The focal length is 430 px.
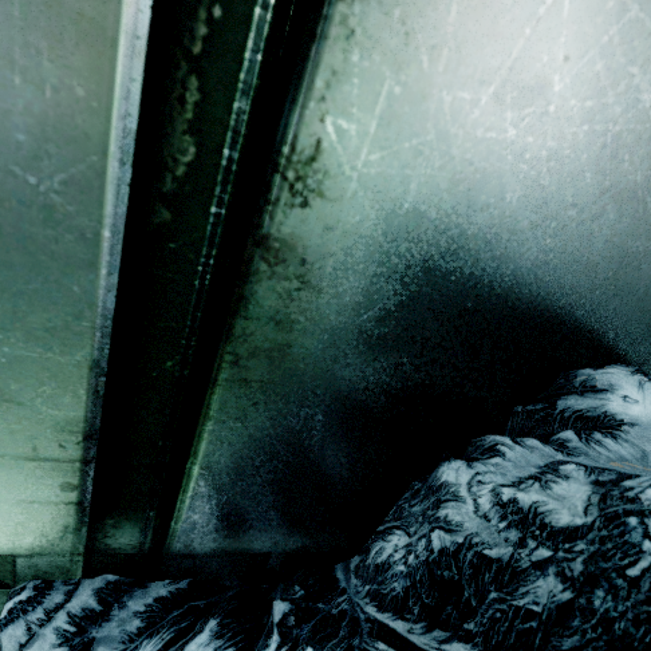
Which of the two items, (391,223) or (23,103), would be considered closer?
(23,103)

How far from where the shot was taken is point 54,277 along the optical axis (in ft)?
2.63

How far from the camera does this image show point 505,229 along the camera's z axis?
0.89m

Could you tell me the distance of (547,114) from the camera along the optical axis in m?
0.77

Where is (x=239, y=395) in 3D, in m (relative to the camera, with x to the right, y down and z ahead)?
(-0.20, 0.17, 1.02)

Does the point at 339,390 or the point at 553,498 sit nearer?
the point at 553,498

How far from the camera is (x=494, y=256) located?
0.92 meters

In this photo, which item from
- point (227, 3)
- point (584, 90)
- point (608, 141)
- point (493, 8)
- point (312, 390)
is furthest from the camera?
point (312, 390)

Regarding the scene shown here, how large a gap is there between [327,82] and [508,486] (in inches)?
32.4

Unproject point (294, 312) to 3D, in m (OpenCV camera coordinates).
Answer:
(-0.06, -0.03, 0.92)

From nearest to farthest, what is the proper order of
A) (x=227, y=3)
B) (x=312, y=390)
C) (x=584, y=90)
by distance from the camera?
1. (x=227, y=3)
2. (x=584, y=90)
3. (x=312, y=390)

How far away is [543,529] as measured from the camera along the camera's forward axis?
75 centimetres

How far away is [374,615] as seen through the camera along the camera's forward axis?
1154 millimetres

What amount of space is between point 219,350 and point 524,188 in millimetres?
718

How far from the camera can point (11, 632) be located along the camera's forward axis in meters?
1.19

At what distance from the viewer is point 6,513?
1.11 meters

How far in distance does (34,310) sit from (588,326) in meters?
1.26

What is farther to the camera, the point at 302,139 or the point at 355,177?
the point at 355,177

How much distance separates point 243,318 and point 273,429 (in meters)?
0.34

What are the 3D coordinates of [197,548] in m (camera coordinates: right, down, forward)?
(-0.38, 0.68, 1.33)

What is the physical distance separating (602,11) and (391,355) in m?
0.75

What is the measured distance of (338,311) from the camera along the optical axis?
0.93 metres

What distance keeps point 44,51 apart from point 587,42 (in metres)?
0.85
